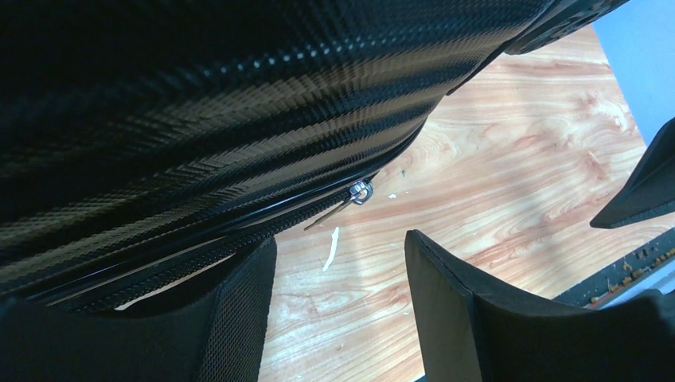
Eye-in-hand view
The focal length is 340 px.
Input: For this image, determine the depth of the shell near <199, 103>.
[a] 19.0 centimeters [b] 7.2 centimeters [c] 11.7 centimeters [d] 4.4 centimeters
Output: [d]
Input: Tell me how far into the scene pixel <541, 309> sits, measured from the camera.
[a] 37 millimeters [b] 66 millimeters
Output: [b]
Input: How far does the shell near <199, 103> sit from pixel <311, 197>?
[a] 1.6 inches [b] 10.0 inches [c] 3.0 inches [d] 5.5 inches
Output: [c]
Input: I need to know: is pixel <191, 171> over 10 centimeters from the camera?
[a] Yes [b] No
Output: [b]
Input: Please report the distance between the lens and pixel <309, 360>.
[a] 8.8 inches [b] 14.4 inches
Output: [a]
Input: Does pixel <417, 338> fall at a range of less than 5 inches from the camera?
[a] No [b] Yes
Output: [a]
